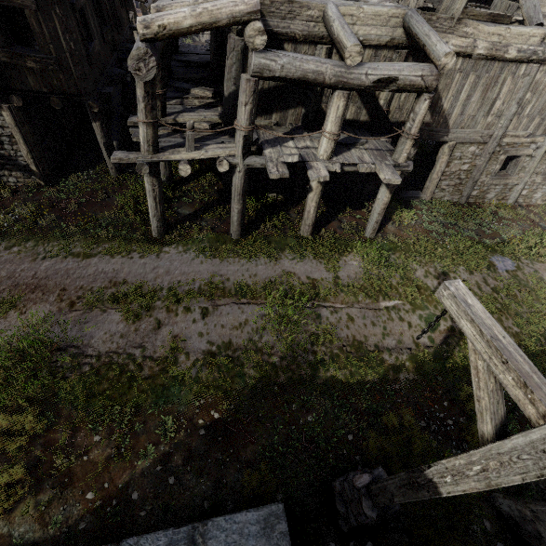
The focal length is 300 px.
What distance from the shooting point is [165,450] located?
5.74m

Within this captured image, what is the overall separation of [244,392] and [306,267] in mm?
4010

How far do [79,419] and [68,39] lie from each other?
31.4 ft

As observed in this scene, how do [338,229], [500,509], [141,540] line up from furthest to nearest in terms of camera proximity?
[338,229] → [500,509] → [141,540]

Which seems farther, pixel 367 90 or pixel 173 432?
pixel 367 90

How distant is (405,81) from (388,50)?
2.35 metres

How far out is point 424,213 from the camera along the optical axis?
1180cm

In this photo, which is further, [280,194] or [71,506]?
[280,194]

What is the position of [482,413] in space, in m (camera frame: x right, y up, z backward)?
(1.82, -1.22, -2.57)

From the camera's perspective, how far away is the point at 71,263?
811 centimetres

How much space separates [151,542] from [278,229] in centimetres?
813

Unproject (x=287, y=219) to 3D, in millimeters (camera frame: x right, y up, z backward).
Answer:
(541, 1922, -10550)

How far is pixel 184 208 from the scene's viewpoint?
10381mm

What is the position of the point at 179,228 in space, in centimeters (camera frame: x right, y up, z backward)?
(-301, 145, -972)

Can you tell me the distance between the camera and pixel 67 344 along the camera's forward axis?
6653 mm

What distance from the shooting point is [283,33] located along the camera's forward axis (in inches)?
308

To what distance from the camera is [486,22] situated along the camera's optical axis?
848cm

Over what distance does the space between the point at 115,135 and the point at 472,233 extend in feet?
46.2

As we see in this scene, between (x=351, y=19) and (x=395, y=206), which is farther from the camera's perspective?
(x=395, y=206)

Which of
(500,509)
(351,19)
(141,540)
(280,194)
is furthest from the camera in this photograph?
(280,194)

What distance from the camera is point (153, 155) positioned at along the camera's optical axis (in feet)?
24.6

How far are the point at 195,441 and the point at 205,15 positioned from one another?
27.8 feet

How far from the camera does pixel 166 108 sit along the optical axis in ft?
32.6
